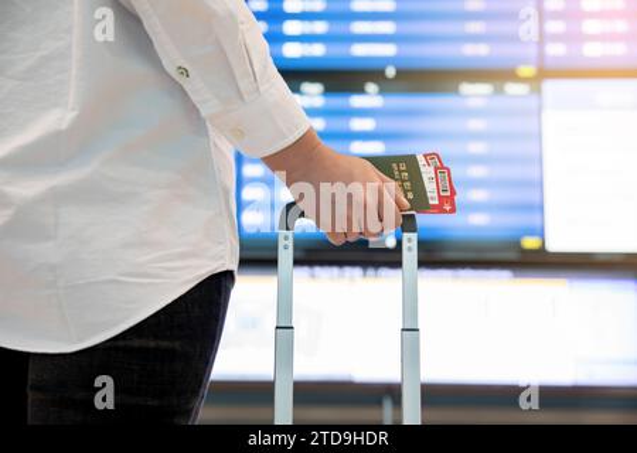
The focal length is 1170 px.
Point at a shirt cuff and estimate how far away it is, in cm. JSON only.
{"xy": [264, 122], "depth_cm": 110.3}
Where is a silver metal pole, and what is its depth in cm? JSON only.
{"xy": [411, 331], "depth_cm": 129.2}
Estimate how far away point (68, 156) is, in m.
1.067
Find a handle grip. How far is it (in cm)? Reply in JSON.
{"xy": [299, 214], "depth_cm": 131.7}
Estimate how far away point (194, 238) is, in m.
1.101
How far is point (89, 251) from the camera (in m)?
1.063
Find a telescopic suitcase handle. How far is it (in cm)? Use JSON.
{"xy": [289, 330], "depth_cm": 131.3}
